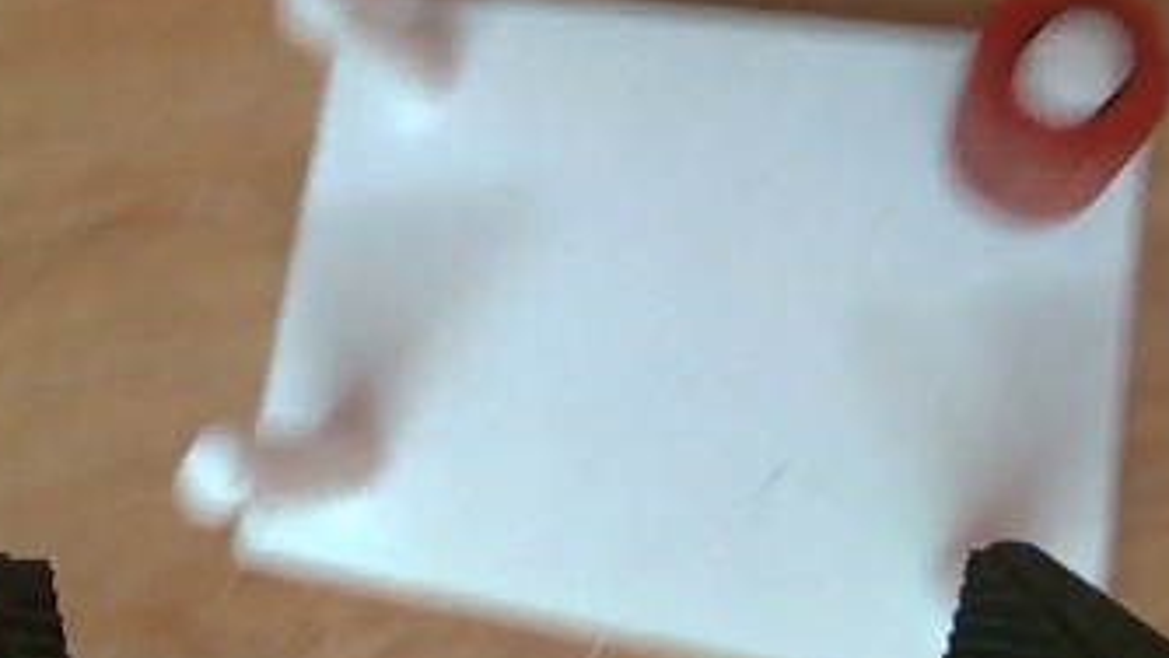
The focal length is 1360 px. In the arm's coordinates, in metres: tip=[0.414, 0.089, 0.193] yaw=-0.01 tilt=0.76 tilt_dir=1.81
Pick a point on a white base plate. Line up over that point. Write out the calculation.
White base plate: at (666, 309)
Where the gripper would land: (725, 548)
Gap right in the image ≈ -0.009 m
Gap up in the image ≈ 0.044 m
Image right, in the arm's axes = (cos(yaw), sin(yaw)) = (cos(-0.01), sin(-0.01)) = (1.000, -0.010)
Image up, in the arm's axes = (-sin(yaw), cos(yaw)) = (0.010, 1.000)
Move = gap right · image right + gap up · image up = -0.009 · (1.000, -0.010) + 0.044 · (0.010, 1.000) = (-0.009, 0.044) m
Goal = tip + move = (0.414, 0.089) + (-0.009, 0.044) = (0.405, 0.133) m
Distance to move = √((-0.009)² + 0.044²) = 0.045 m
Lined up already (within 0.02 m)? 0.045 ≥ 0.02, so no
